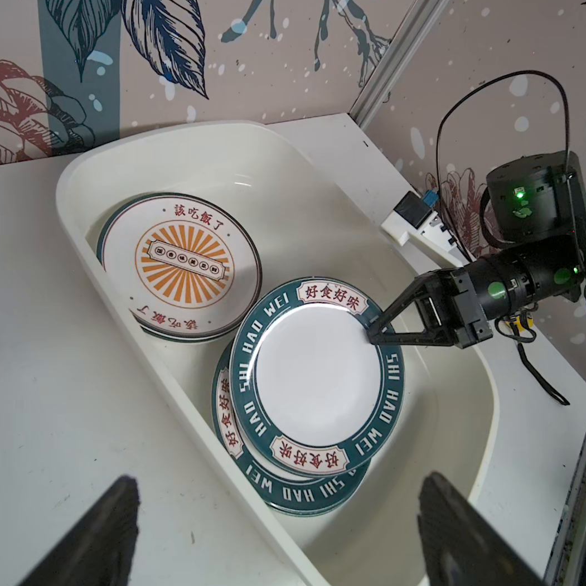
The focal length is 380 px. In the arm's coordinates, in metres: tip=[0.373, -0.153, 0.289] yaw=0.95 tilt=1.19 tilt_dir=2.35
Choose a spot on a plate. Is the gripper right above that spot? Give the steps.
Plate: pixel (319, 384)
Spot straight below the gripper: (142, 566)
Gap right in the image: about 0.136 m
Gap up in the image: about 0.139 m
Image right, in the arm's axes = (cos(yaw), sin(yaw)) = (cos(0.95), sin(0.95)) = (0.582, 0.813)
Image up, in the arm's axes = (-sin(yaw), cos(yaw)) = (-0.813, 0.582)
Move = gap right * image right + gap up * image up = 0.136 * (0.582, 0.813) + 0.139 * (-0.813, 0.582) = (-0.034, 0.191) m
New position = tip + move = (0.373, -0.153) + (-0.034, 0.191) = (0.339, 0.038) m
Length of the move = sqrt((-0.034)^2 + 0.191^2) = 0.194 m
Lined up (within 0.02 m)? 0.194 >= 0.02, so no
